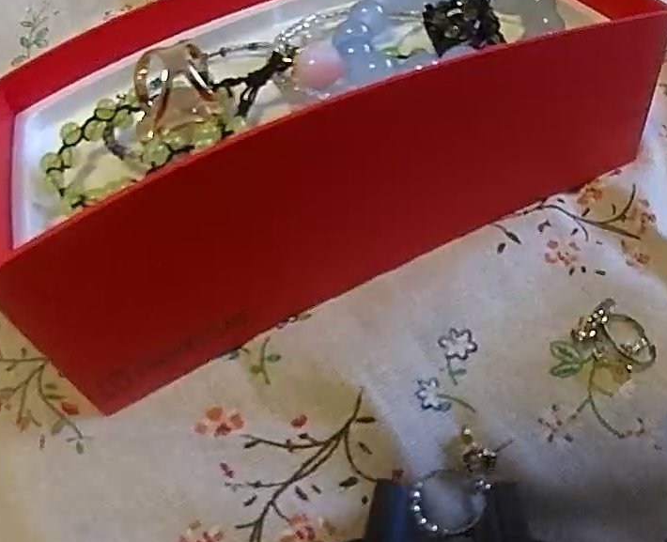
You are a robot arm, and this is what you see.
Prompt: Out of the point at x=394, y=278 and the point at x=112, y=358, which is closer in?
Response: point at x=112, y=358

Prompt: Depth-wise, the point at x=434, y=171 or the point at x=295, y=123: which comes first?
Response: point at x=295, y=123

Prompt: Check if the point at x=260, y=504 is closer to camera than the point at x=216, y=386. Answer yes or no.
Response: Yes.

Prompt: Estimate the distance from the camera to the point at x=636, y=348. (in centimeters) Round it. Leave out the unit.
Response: 13

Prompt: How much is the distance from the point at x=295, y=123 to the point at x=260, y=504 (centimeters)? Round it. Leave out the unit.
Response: 8

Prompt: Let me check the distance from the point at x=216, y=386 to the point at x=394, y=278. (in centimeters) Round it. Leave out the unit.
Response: 5

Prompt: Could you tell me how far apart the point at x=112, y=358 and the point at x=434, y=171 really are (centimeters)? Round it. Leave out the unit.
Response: 9

